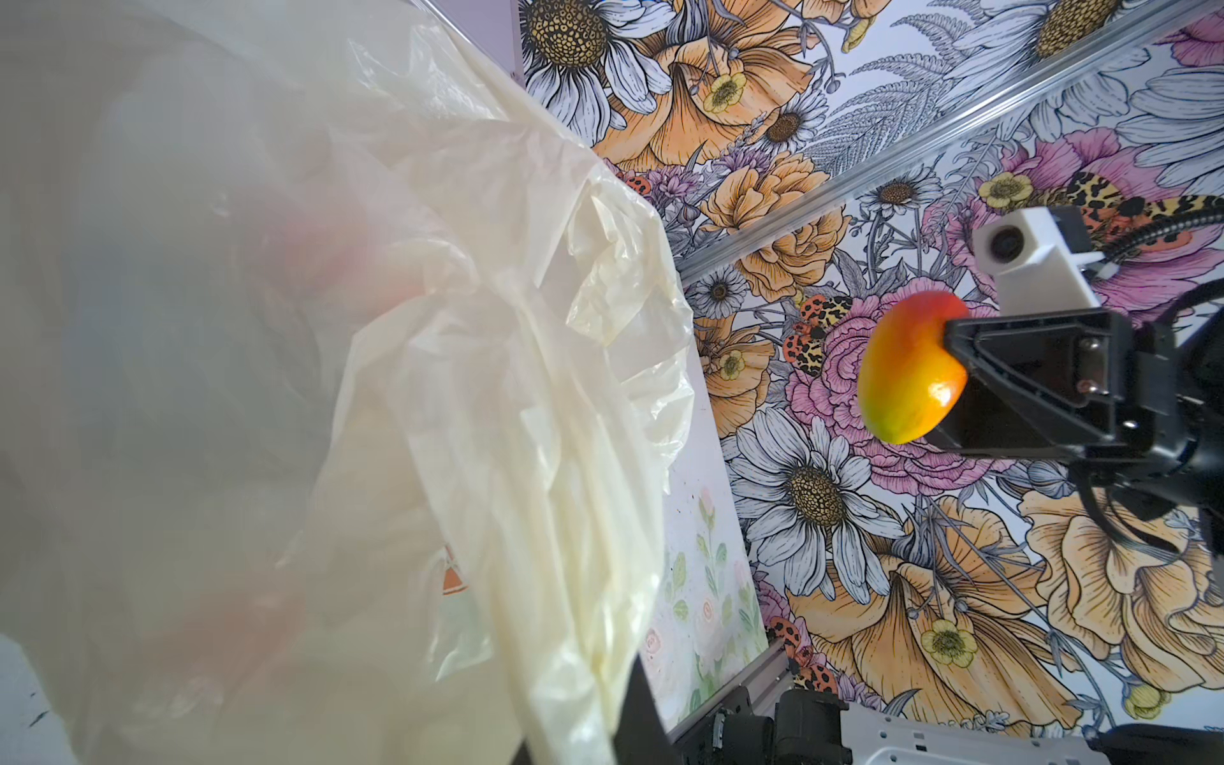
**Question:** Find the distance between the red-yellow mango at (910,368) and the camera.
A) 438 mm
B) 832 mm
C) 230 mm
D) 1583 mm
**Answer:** C) 230 mm

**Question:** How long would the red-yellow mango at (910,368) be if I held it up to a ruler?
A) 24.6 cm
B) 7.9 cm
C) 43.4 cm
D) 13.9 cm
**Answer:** B) 7.9 cm

